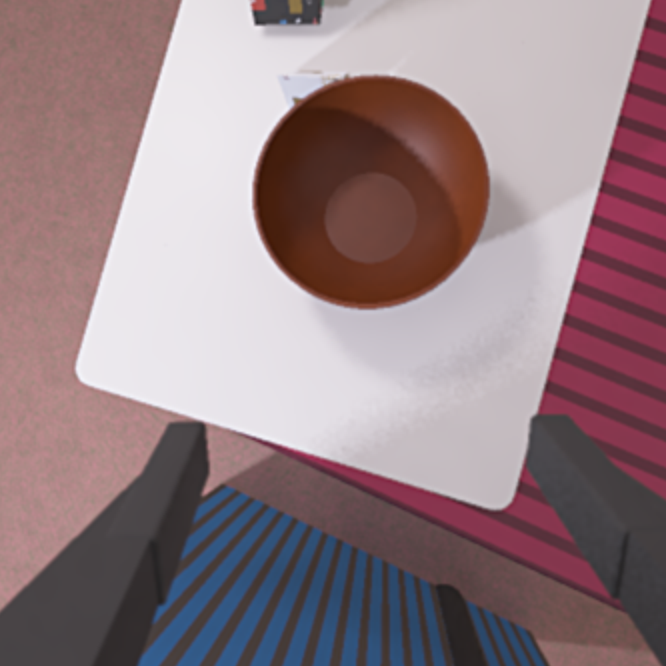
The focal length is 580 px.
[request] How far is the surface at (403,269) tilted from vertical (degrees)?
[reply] 49
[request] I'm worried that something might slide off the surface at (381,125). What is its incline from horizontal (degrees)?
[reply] 54
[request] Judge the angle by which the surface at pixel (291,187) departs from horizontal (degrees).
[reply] 53
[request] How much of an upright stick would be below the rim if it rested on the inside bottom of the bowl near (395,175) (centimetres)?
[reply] 7.5
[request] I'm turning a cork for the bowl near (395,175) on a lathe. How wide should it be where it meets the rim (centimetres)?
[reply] 16.5
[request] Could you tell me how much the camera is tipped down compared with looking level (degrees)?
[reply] 84
